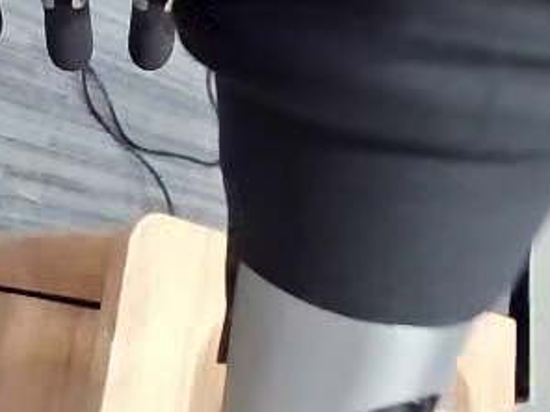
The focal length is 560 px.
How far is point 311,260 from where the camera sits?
6.8cm

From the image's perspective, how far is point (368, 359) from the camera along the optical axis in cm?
7.4

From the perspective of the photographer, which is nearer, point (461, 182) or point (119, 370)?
point (461, 182)

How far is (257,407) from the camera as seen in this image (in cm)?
8.4

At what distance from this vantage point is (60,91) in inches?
26.57

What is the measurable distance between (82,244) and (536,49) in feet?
0.90

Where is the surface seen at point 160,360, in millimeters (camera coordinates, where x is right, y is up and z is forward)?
(-55, -72, 267)

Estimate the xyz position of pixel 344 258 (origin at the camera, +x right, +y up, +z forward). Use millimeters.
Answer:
(7, -6, 66)

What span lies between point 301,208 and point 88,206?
68.5 centimetres

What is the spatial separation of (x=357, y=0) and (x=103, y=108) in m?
0.72

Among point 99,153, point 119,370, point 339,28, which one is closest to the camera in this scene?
point 339,28

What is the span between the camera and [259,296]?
75 millimetres

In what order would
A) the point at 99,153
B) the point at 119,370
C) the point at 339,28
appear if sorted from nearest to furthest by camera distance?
1. the point at 339,28
2. the point at 119,370
3. the point at 99,153

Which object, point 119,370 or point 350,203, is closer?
point 350,203

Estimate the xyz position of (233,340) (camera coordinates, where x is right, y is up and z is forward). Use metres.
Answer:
(-0.007, -0.020, 0.085)

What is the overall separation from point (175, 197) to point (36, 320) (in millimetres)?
499

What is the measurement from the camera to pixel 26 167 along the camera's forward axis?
641 mm

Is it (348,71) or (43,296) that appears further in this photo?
(43,296)

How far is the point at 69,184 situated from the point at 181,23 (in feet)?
2.19

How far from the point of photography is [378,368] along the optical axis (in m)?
0.08

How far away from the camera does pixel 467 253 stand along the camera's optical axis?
0.07 meters

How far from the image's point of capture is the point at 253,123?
0.06 meters
